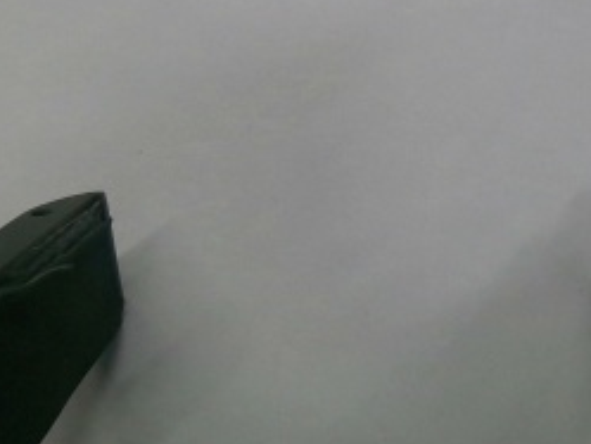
Prompt: What's the camera depth reading for the point at <112, 89>?
Response: around 11.7 centimeters

Prompt: What is the depth value of the point at <110, 129>?
Response: around 11.3 centimeters

Prompt: Does the point at <525, 255> sit beyond the 4.3 centimeters mark from the camera? Write 1 for yes and 0 for no.
Response: 1

Prompt: How far would I have to move to get from the point at <112, 39> to the point at <112, 89> in a straight line?
Response: around 1.4 centimeters

Prompt: need distance the point at <587, 115> to the point at <122, 231>
Response: around 10.2 centimeters

Prompt: Between the point at <91, 184> and the point at <110, 129>, how far is it?
Response: around 1.3 centimeters

Prompt: How far away from the viewer does the point at <587, 115> sit?
Response: around 10.9 centimeters

